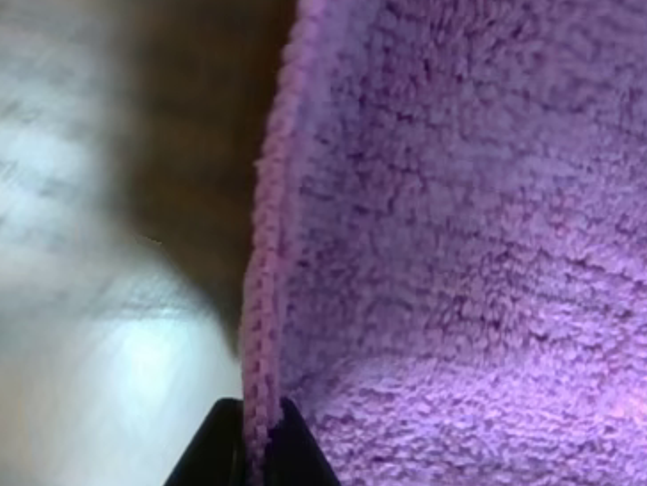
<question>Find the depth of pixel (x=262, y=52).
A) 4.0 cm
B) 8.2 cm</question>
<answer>B)</answer>
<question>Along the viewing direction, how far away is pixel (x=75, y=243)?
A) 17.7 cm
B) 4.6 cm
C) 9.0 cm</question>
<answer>C)</answer>
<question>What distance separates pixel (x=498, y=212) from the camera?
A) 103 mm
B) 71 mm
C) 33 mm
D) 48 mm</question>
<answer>A)</answer>
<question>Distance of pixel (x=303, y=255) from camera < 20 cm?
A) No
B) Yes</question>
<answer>B)</answer>
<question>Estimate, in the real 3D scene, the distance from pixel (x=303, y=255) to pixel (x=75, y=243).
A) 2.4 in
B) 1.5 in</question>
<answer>B)</answer>
